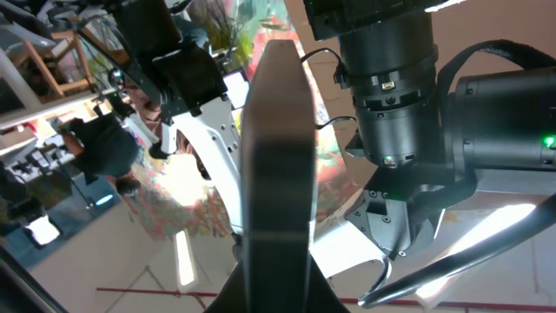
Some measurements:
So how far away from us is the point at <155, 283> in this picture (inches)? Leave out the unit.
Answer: 144.2
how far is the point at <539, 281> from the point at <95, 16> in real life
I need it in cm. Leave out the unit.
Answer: 279.0
